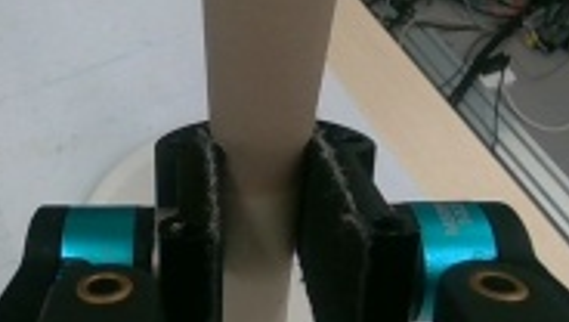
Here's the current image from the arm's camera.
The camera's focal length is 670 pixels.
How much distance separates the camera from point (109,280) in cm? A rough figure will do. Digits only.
7

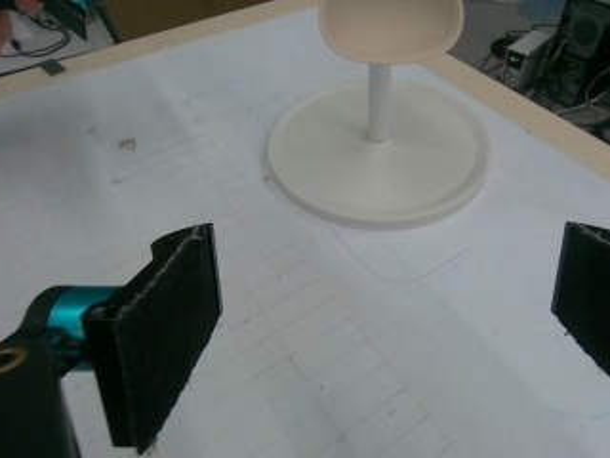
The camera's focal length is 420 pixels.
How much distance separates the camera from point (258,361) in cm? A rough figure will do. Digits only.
27

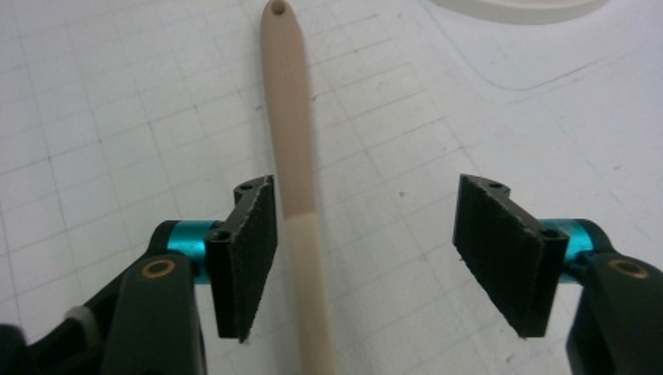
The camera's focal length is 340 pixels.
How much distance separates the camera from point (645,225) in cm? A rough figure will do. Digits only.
17

